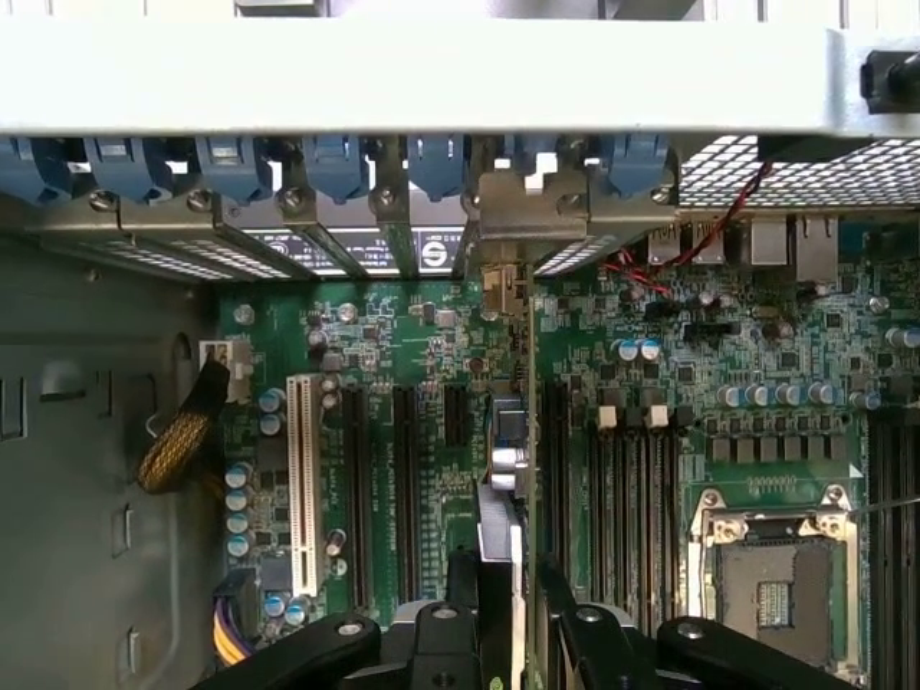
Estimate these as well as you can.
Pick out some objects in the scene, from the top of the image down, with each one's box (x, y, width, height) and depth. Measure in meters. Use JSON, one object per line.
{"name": "blue plastic clip", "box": [601, 134, 67, 64], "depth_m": 0.114}
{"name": "blue plastic clip", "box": [303, 135, 66, 69], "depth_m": 0.110}
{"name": "blue plastic clip", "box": [407, 135, 60, 68], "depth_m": 0.112}
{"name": "blue plastic clip", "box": [505, 135, 53, 42], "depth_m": 0.121}
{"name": "blue plastic clip", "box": [196, 137, 77, 69], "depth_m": 0.110}
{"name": "blue plastic clip", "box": [0, 138, 73, 69], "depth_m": 0.107}
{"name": "blue plastic clip", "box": [85, 138, 89, 66], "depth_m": 0.108}
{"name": "green motherboard", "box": [220, 260, 699, 424], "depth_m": 0.240}
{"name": "white PCI slot", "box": [286, 375, 39, 222], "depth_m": 0.219}
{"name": "black memory slot", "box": [539, 381, 30, 193], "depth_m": 0.234}
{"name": "black memory slot", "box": [342, 385, 30, 223], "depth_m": 0.230}
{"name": "black memory slot", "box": [392, 387, 29, 215], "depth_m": 0.232}
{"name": "black memory slot", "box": [586, 424, 24, 178], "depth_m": 0.237}
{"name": "black memory slot", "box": [657, 431, 23, 191], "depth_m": 0.237}
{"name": "black memory slot", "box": [634, 434, 23, 197], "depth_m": 0.237}
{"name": "black memory slot", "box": [605, 436, 27, 172], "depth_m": 0.236}
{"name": "yellow wire", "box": [214, 614, 33, 50], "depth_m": 0.196}

